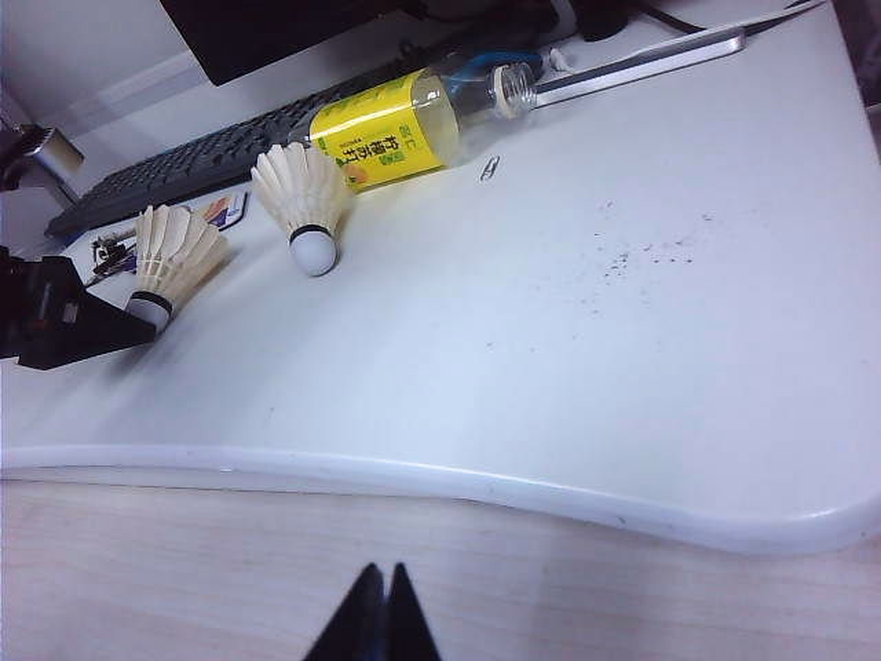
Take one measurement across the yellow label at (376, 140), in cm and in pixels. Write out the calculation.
True size: about 6.1 cm
Opposite edges: (362, 92), (388, 180)
Size in pixels = sqrt((388 - 362)^2 + (180 - 92)^2) = 92 px
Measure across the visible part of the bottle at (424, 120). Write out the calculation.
True size: about 6.0 cm
Opposite edges: (409, 75), (439, 165)
Size in pixels = sqrt((439 - 409)^2 + (165 - 75)^2) = 95 px
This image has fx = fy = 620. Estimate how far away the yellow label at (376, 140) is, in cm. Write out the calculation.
Distance from the camera = focal length * true size / size in pixels = 620 * 6.1 / 92 = 41.1 cm
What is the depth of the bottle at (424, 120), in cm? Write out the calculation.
Distance from the camera = focal length * true size / size in pixels = 620 * 6.0 / 95 = 39.2 cm
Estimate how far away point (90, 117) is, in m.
0.801
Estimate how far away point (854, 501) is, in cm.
15.8
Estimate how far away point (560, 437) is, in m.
0.213
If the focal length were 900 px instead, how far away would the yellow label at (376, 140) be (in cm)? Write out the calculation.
Distance from the camera = focal length * true size / size in pixels = 900 * 6.1 / 92 = 59.7 cm
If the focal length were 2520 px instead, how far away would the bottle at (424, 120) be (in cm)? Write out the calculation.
Distance from the camera = focal length * true size / size in pixels = 2520 * 6.0 / 95 = 159.2 cm
